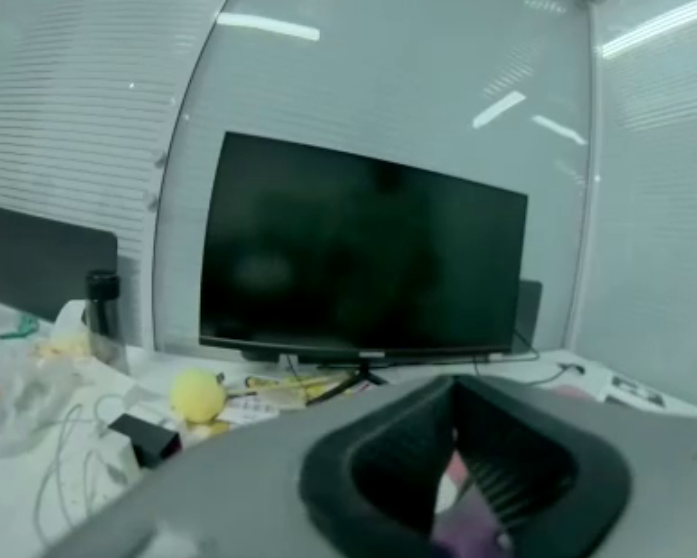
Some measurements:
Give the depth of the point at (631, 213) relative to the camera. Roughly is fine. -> 549mm.
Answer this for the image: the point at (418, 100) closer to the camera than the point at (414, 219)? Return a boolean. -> False
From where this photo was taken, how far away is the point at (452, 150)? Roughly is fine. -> 647mm.
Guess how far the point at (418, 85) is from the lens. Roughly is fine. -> 603mm.
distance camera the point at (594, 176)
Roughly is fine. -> 672mm.
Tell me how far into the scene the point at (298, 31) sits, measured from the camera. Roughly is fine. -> 552mm.
